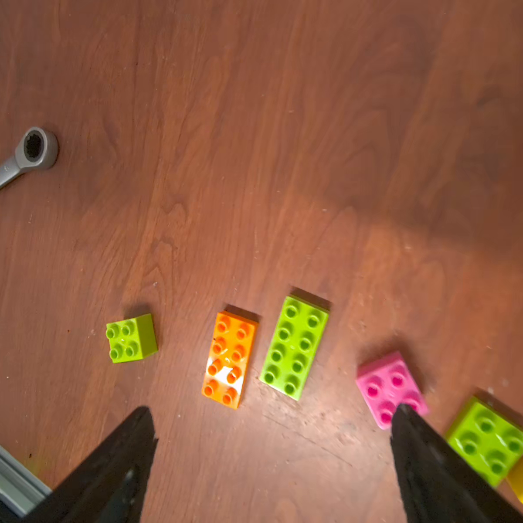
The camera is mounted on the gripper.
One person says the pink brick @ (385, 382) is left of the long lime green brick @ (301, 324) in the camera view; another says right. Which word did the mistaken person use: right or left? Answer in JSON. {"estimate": "left"}
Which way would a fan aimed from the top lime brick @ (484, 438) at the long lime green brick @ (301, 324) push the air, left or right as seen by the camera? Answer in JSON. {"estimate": "left"}
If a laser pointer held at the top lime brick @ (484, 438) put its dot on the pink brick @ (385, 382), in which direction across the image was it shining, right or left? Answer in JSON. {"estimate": "left"}
